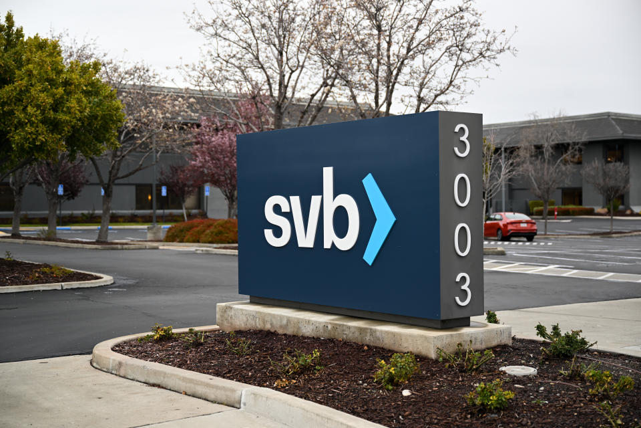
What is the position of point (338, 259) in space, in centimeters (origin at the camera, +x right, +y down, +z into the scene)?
(20, 51, 785)

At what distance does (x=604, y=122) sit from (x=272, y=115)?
4480 cm

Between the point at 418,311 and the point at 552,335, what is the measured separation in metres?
1.41

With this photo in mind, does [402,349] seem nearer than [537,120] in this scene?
Yes

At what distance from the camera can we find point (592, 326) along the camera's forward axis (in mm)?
10289

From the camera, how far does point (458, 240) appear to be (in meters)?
6.85

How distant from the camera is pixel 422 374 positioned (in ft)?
20.2

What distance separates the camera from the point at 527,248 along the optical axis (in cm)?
2983

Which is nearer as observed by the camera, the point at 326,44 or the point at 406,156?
the point at 406,156

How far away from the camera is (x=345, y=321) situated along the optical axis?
301 inches

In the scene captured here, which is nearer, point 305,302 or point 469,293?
point 469,293

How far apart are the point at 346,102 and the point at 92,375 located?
3294 centimetres

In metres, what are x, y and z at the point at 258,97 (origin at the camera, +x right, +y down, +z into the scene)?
(-3.02, -5.60, 33.47)

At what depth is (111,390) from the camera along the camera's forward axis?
267 inches

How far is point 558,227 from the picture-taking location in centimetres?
5066

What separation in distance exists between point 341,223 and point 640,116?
7011cm

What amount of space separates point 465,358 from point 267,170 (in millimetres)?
3584

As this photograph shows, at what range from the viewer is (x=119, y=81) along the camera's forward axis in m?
33.3

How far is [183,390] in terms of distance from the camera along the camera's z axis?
6.63 meters

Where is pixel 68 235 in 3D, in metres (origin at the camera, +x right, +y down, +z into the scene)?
(-15.33, 1.28, 42.09)

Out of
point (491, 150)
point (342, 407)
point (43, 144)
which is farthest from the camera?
point (491, 150)

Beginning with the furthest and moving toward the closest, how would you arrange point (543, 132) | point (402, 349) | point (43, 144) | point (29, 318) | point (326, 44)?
point (543, 132) → point (326, 44) → point (43, 144) → point (29, 318) → point (402, 349)

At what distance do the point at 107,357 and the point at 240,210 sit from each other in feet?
8.44
